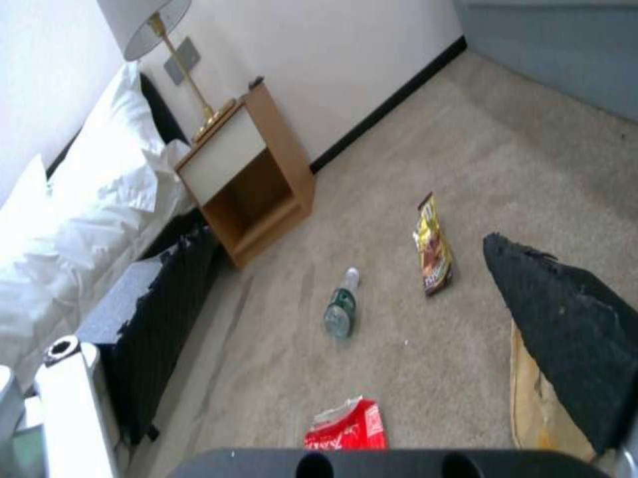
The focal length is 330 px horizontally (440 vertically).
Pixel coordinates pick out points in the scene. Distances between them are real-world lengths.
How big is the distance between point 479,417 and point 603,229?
0.301 m

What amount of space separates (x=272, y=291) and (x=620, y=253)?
91.3 centimetres

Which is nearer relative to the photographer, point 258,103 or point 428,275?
point 428,275

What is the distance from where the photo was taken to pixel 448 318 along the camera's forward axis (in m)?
0.583

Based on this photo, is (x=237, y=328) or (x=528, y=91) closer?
(x=528, y=91)

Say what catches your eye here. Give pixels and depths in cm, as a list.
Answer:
- tan paper scrap [535, 398]: 37.3 cm

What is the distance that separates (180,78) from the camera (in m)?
1.628

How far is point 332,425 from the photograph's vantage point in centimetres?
55.5

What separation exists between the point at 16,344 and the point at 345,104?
54.34 inches

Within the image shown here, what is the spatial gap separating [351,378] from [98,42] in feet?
5.716

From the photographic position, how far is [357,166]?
1392mm

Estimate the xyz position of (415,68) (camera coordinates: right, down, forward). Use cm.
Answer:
(45.0, -61.2, 151.8)

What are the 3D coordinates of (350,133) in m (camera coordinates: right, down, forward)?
(0.156, -0.411, 1.648)

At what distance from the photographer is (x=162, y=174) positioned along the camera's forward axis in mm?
1204

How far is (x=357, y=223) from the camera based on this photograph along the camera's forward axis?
3.439ft

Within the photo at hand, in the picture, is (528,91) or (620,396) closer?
(620,396)

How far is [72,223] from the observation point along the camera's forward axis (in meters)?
0.953

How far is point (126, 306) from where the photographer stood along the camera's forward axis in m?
0.078
